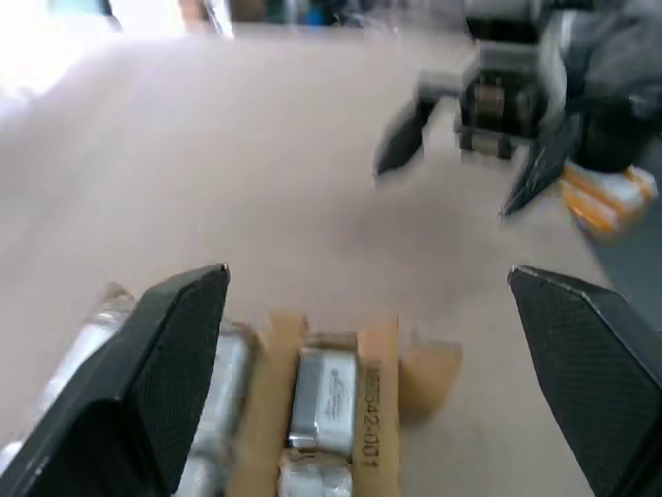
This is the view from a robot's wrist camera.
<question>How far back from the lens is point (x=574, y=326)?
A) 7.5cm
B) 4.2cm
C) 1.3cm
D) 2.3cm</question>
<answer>A) 7.5cm</answer>
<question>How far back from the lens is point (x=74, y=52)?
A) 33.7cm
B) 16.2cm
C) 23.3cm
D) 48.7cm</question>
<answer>D) 48.7cm</answer>
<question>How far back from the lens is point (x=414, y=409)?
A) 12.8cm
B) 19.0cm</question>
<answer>B) 19.0cm</answer>
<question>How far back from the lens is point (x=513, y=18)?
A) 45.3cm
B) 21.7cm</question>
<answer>B) 21.7cm</answer>
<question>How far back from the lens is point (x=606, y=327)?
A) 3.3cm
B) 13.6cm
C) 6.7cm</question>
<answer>C) 6.7cm</answer>
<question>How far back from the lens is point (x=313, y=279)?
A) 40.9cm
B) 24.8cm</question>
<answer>B) 24.8cm</answer>
